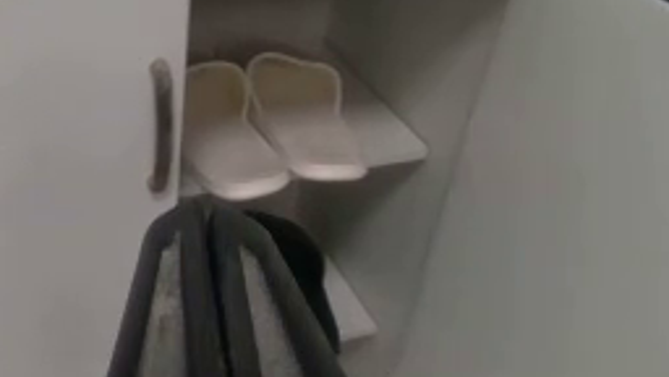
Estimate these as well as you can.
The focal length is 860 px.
the point at column 484, row 305 depth from viewpoint (mm) ... 695
distance camera to the point at column 22, row 320 (mm) ... 513
camera-to-point at column 197, row 82 distance (mm) ... 658
nearer the camera, the point at column 406, row 294 or the point at column 341, row 168 ... point at column 341, row 168
straight-line distance the point at column 463, row 289 to the point at column 197, row 82 (mm) ... 265
the point at column 463, row 289 distance to camera (mm) ... 712
the point at column 108, row 9 camera distance (mm) ... 417
